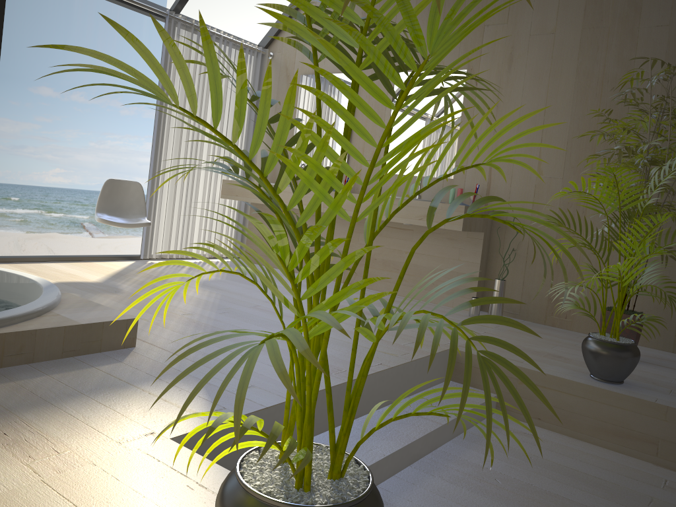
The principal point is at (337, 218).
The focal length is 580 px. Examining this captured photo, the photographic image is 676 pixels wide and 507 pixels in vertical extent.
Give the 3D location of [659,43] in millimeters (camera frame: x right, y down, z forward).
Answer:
(2091, -1140, 3804)

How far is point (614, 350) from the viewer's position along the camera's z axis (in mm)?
2699

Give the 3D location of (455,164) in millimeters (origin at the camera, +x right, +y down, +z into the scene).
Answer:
(925, -424, 4612)

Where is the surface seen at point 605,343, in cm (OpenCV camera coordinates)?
(125, 59, 273)

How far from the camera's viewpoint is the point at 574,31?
4.12m

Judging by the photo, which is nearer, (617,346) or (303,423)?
(303,423)

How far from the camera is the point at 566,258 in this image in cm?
409

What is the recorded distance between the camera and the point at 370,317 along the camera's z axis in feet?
12.1

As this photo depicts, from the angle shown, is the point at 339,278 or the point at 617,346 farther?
the point at 617,346

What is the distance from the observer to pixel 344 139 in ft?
2.72

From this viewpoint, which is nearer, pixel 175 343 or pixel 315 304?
pixel 315 304

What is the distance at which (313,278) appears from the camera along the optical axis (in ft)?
3.14

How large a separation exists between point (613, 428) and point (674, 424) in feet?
0.81

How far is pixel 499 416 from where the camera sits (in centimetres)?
292

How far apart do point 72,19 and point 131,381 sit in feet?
46.0

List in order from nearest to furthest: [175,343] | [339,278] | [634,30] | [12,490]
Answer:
[339,278]
[12,490]
[175,343]
[634,30]

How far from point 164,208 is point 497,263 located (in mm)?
2788

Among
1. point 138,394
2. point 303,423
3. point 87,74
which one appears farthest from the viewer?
point 87,74

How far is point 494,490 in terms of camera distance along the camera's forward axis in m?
2.12

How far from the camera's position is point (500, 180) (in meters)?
4.39

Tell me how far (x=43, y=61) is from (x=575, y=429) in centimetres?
1418

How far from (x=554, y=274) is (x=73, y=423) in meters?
3.37

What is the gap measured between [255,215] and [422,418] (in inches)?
138
